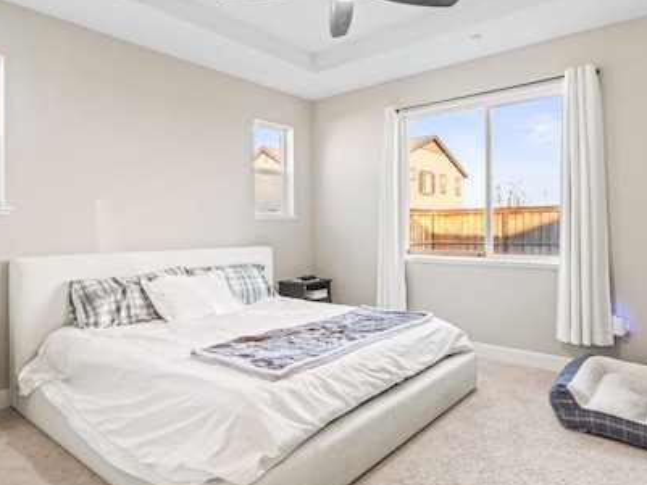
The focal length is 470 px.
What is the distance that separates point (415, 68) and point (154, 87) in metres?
2.38

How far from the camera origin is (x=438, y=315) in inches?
177

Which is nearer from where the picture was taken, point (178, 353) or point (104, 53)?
point (178, 353)

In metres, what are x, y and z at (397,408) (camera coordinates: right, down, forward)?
(0.40, 0.88, 2.48)

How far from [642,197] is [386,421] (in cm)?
254

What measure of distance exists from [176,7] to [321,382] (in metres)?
2.87

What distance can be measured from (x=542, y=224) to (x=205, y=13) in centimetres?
324

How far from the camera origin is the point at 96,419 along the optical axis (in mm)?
2335

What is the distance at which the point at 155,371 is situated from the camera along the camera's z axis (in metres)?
2.19

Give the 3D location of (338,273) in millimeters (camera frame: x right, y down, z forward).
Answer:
(176, 345, 5310)

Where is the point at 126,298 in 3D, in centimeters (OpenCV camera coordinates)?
(-137, 39, 333)

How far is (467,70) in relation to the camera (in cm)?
420

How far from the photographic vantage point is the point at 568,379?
292 centimetres

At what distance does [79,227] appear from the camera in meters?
3.58

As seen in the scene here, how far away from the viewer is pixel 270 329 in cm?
298

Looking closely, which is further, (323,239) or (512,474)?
(323,239)

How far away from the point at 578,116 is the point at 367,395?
8.93ft

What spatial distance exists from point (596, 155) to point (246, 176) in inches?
124

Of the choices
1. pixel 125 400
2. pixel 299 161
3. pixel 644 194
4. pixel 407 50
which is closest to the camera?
pixel 125 400

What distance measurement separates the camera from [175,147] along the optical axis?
4.18 meters

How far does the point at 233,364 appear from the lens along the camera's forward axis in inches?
85.9

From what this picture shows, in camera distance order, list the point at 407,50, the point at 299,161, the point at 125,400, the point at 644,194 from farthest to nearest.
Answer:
the point at 299,161 > the point at 407,50 > the point at 644,194 > the point at 125,400

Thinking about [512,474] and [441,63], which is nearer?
[512,474]
